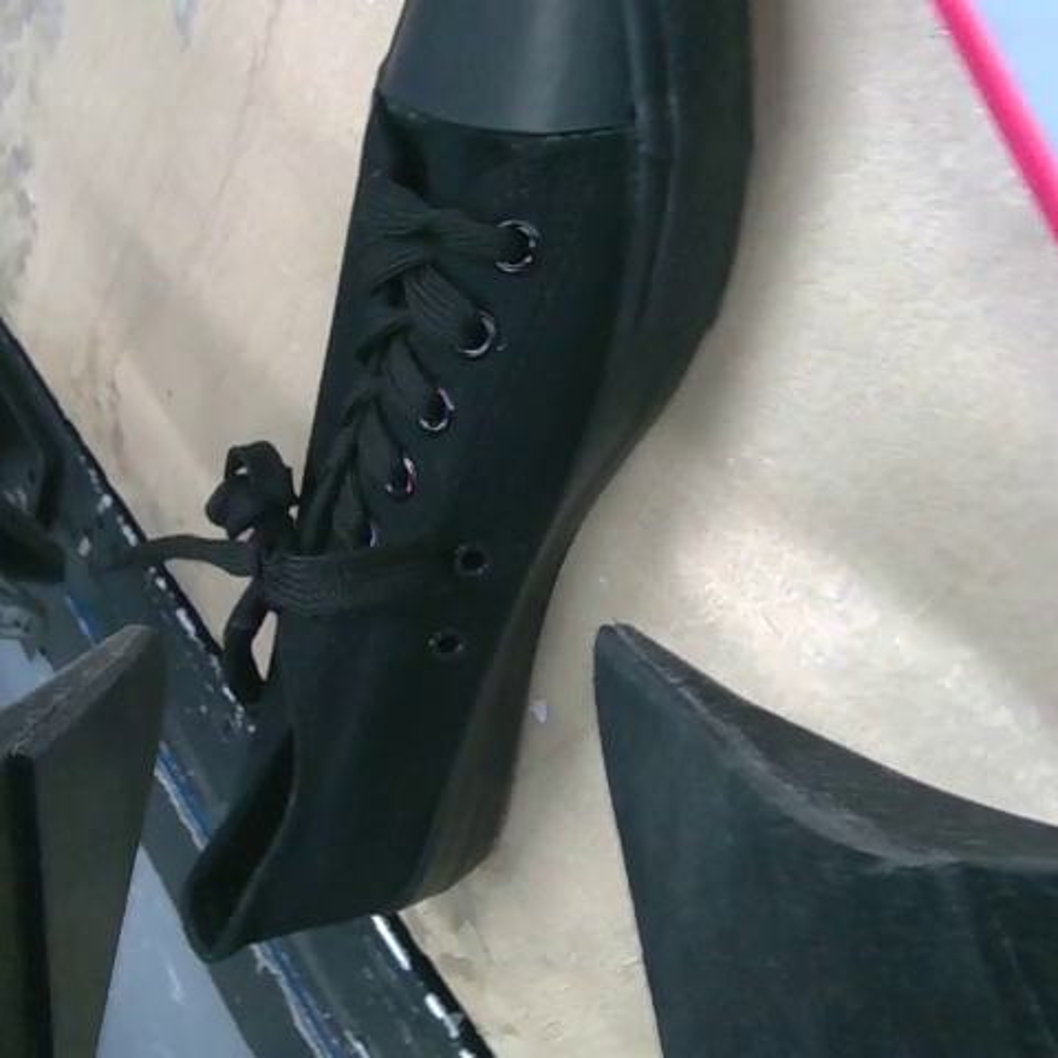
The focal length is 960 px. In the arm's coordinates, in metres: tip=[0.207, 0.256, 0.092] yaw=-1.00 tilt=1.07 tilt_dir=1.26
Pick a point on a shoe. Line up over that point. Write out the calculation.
Shoe: pixel (543, 236)
Where the gripper would land: (676, 578)
Offset right in the image ≈ -0.002 m
Offset up in the image ≈ 0.065 m
Image right, in the arm's axes = (cos(yaw), sin(yaw)) = (cos(-1.00), sin(-1.00)) = (0.540, -0.841)
Image up, in the arm's axes = (-sin(yaw), cos(yaw)) = (0.841, 0.540)
Move = offset right * image right + offset up * image up = -0.002 * (0.540, -0.841) + 0.065 * (0.841, 0.540) = (0.054, 0.037) m
New position = tip + move = (0.207, 0.256) + (0.054, 0.037) = (0.261, 0.293) m
Length of the move = sqrt(0.054^2 + 0.037^2) = 0.065 m
Already lined up (within 0.02 m)? 0.065 >= 0.02, so no
